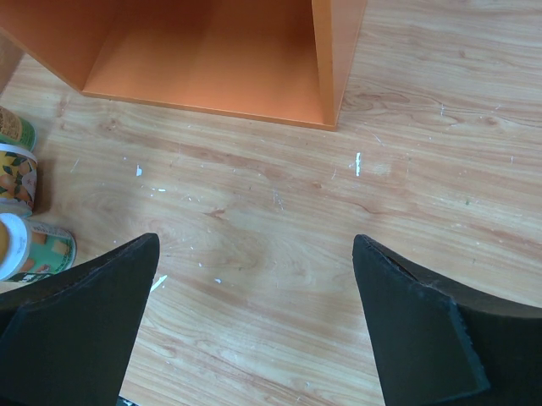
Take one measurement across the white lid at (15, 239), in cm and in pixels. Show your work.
Real size ~ 5.8 cm
Edges: (15, 215), (15, 273)
Size in the image = 273 - 215 = 58 px
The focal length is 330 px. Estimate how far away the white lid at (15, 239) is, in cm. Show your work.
Depth = focal length * real size / size in the image = 330 * 5.8 / 58 = 33.0 cm
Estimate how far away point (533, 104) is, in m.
0.320
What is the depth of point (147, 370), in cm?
32.6
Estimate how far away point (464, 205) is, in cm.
30.7
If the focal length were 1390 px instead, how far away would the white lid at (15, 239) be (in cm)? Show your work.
Depth = focal length * real size / size in the image = 1390 * 5.8 / 58 = 139.0 cm
